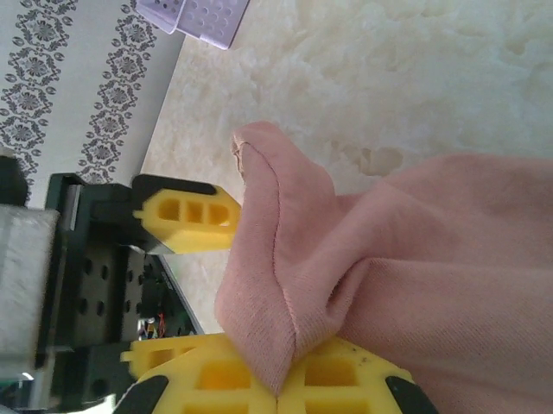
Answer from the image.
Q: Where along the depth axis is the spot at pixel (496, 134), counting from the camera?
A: 8.2 inches
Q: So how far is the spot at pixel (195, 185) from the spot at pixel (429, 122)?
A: 6.9 inches
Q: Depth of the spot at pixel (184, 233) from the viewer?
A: 6.4 inches
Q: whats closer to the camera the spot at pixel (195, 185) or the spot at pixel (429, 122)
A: The spot at pixel (195, 185)
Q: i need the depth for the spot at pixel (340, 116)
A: 12.1 inches
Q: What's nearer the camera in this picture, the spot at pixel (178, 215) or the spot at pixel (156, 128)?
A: The spot at pixel (178, 215)
